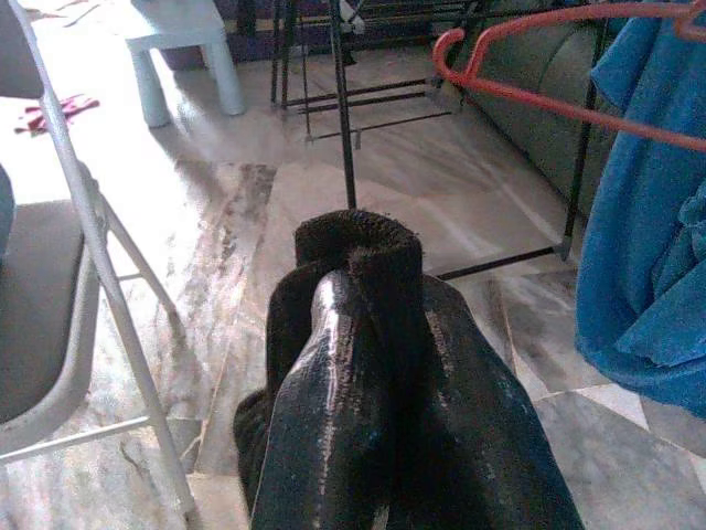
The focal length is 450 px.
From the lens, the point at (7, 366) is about 0.453 meters away.
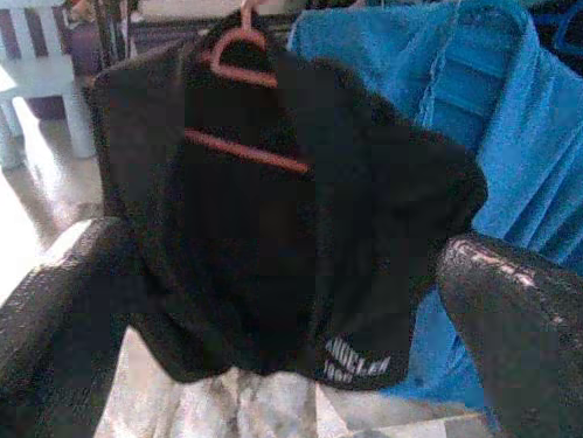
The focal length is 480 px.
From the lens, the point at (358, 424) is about 0.909 meters away.
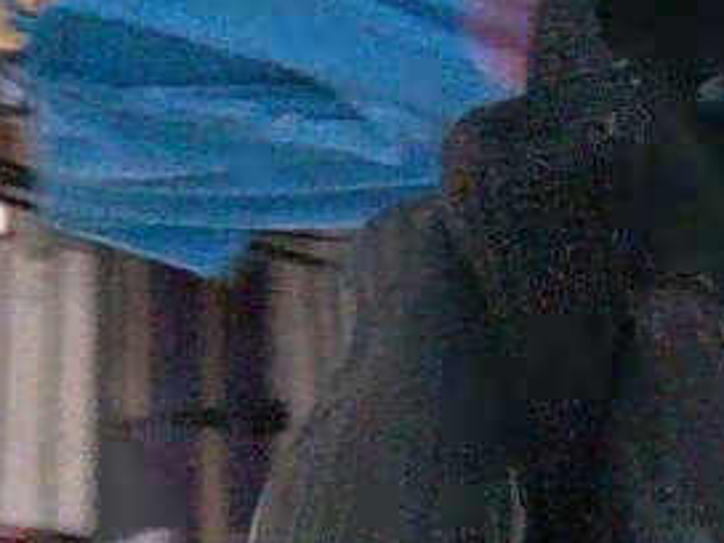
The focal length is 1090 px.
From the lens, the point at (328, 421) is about 0.071 meters away.
